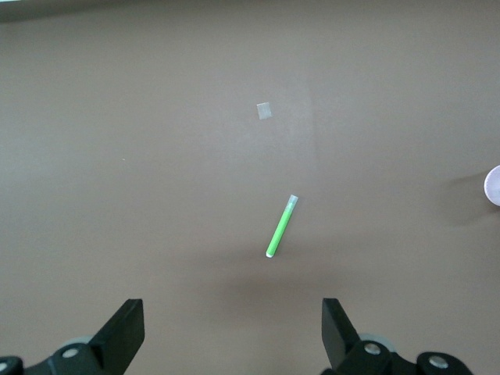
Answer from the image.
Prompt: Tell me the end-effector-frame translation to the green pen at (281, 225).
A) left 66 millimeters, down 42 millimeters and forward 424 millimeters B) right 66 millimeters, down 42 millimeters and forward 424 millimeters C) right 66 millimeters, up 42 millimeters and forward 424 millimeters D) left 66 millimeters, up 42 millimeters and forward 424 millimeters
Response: B)

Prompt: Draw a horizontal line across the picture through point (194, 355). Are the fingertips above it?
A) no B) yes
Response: B)

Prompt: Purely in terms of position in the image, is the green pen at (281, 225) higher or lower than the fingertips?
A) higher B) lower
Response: A)

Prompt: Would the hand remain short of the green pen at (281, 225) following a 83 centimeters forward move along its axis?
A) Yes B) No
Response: B)

